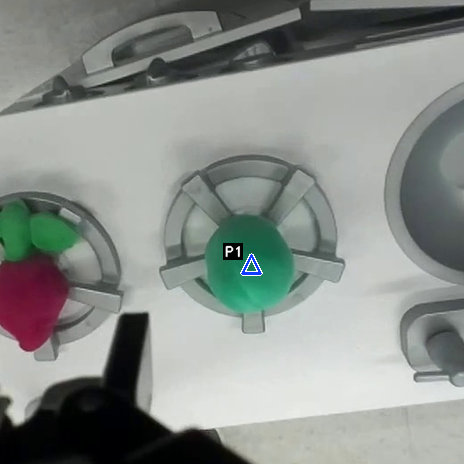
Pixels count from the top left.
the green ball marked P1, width 6.3 centimeters.
